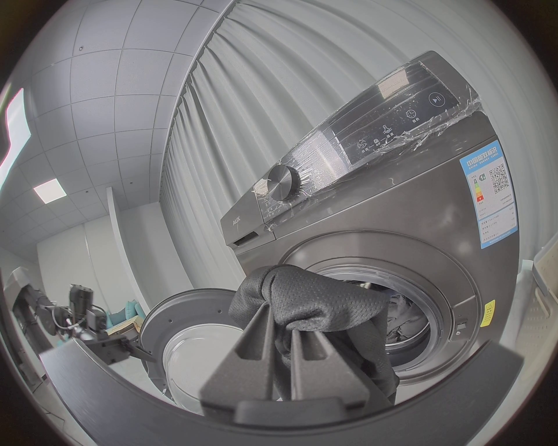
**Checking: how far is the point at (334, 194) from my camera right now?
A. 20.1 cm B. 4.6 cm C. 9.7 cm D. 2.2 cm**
A. 20.1 cm

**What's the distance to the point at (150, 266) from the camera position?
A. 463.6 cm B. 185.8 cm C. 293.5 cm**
C. 293.5 cm

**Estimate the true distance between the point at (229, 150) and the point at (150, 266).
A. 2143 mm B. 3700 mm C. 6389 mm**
B. 3700 mm

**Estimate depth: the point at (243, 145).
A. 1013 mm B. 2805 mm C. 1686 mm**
A. 1013 mm

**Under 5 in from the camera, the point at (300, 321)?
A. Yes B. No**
A. Yes

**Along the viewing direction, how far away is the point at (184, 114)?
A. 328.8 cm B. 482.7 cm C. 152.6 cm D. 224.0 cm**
C. 152.6 cm

